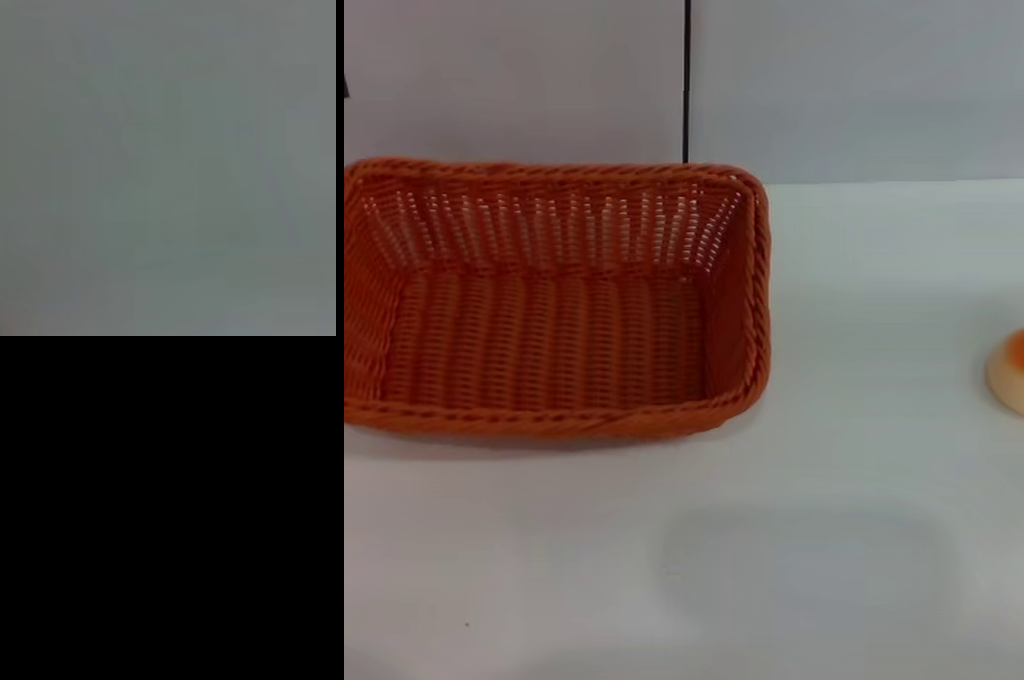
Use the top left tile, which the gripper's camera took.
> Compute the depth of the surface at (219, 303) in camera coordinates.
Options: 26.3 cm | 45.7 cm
45.7 cm
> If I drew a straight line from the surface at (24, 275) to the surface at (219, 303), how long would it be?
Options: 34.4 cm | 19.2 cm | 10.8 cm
10.8 cm
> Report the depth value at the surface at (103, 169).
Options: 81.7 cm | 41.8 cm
41.8 cm
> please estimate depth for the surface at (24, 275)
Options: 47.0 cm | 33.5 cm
47.0 cm
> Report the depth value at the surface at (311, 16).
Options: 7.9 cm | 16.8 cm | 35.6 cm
35.6 cm
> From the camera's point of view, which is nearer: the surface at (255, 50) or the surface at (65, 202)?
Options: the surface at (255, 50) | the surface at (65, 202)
the surface at (255, 50)
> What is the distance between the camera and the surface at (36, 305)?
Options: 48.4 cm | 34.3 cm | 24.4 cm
48.4 cm
